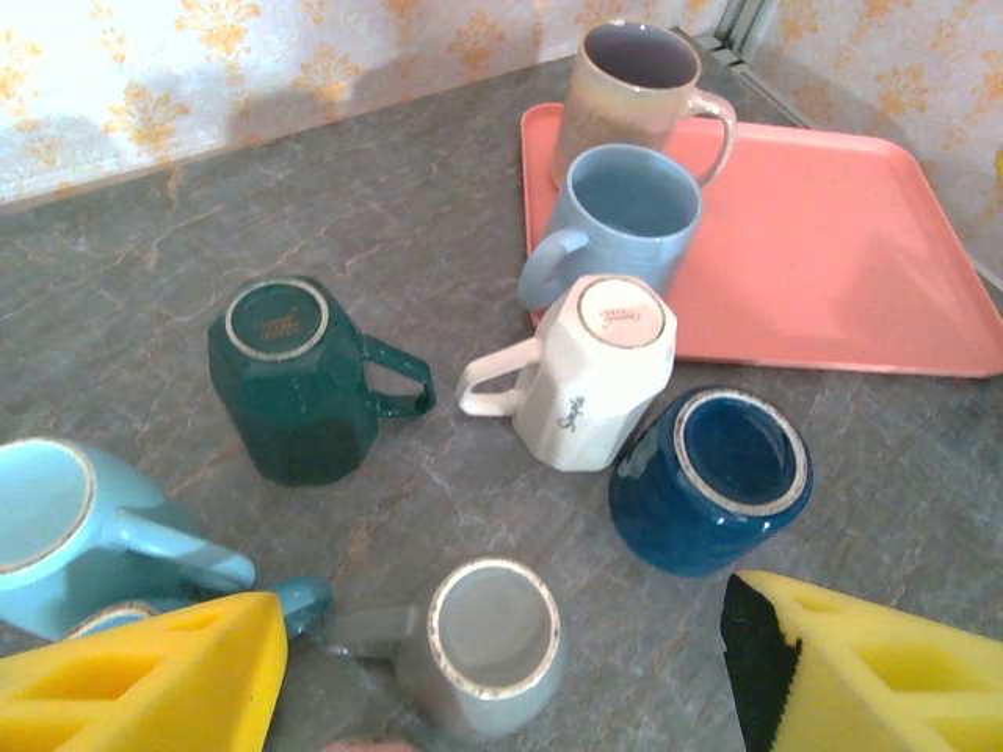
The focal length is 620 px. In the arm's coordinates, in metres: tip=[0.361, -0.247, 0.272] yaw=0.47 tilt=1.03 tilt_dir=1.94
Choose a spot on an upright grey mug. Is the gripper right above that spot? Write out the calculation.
Upright grey mug: at (489, 635)
Going straight down, the gripper lands at: (434, 708)
Gap right in the picture ≈ 0.019 m
Gap up in the picture ≈ 0.024 m
Picture right, in the arm's axes = (cos(yaw), sin(yaw)) = (cos(0.47), sin(0.47)) = (0.892, 0.453)
Picture up, in the arm's axes = (-sin(yaw), cos(yaw)) = (-0.453, 0.892)
Move = gap right × picture right + gap up × picture up = 0.019 × (0.892, 0.453) + 0.024 × (-0.453, 0.892) = (0.006, 0.030) m
Goal = tip + move = (0.361, -0.247) + (0.006, 0.030) = (0.367, -0.217) m
Distance to move = √(0.006² + 0.030²) = 0.031 m
Lined up (within 0.02 m)? 0.031 ≥ 0.02, so no
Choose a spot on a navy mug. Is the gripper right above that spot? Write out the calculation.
Navy mug: at (713, 478)
Going straight down, the gripper lands at: (434, 708)
Gap right in the picture ≈ 0.132 m
Gap up in the picture ≈ 0.101 m
Picture right, in the arm's axes = (cos(yaw), sin(yaw)) = (cos(0.47), sin(0.47)) = (0.892, 0.453)
Picture up, in the arm's axes = (-sin(yaw), cos(yaw)) = (-0.453, 0.892)
Move = gap right × picture right + gap up × picture up = 0.132 × (0.892, 0.453) + 0.101 × (-0.453, 0.892) = (0.072, 0.150) m
Goal = tip + move = (0.361, -0.247) + (0.072, 0.150) = (0.433, -0.097) m
Distance to move = √(0.072² + 0.150²) = 0.166 m
Lined up (within 0.02 m)? 0.166 ≥ 0.02, so no
